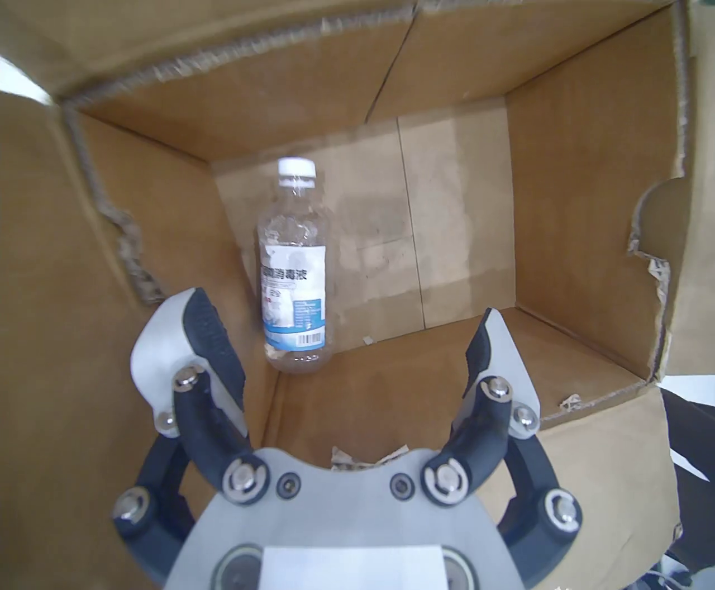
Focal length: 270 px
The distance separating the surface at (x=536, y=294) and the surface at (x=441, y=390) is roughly 15.7 centimeters.
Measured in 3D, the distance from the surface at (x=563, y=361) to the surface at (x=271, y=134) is 30.1 centimeters.
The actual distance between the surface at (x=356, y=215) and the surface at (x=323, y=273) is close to 8.3 centimeters.
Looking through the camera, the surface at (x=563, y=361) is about 21.4 centimeters away.
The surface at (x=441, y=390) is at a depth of 22.1 centimeters.
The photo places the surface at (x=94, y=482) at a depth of 7.8 centimeters.
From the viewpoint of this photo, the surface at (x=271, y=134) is 20.6 centimeters away.
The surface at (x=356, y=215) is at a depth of 27.0 centimeters.
